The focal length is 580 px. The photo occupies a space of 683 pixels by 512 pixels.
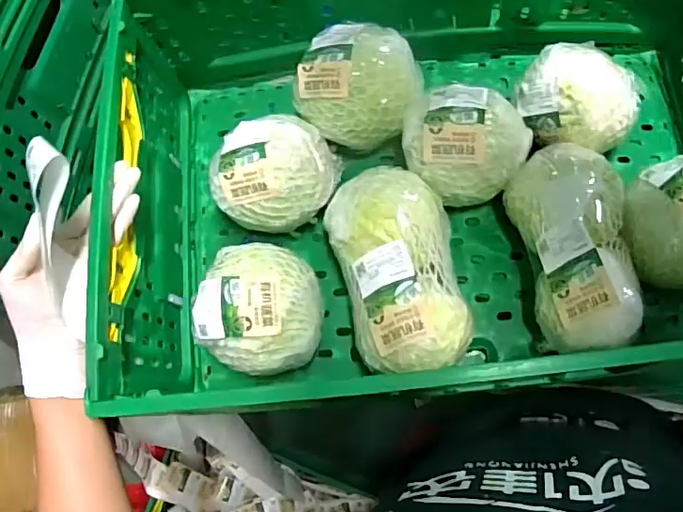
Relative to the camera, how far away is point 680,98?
0.58 meters

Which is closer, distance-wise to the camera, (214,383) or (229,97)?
(214,383)

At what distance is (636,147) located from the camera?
60.1cm

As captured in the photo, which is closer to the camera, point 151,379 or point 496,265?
point 151,379

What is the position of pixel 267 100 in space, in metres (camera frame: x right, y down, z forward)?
(-0.089, -0.187, 0.674)

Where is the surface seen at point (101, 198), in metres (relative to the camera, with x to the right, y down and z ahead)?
(-0.192, -0.051, 0.438)

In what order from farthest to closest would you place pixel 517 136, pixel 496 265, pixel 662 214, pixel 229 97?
pixel 229 97, pixel 496 265, pixel 517 136, pixel 662 214

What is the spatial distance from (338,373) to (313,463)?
2.855ft

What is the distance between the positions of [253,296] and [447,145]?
0.708 ft

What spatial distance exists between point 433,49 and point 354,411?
901 mm

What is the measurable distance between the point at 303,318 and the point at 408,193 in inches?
5.76

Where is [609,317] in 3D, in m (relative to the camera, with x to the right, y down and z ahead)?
(0.229, 0.047, 0.457)

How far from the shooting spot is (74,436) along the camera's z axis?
391mm

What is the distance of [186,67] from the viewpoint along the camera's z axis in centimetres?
63.0

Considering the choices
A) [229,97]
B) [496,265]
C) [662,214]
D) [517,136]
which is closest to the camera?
[662,214]

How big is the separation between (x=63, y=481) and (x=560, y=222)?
1.529 ft

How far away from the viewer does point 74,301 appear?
42.2 cm

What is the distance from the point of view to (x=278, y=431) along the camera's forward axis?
1395mm

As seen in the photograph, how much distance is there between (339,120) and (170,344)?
27.8cm

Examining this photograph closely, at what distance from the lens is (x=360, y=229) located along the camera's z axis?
0.52 m

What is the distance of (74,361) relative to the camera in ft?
1.31

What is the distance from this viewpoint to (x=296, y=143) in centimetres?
53.2
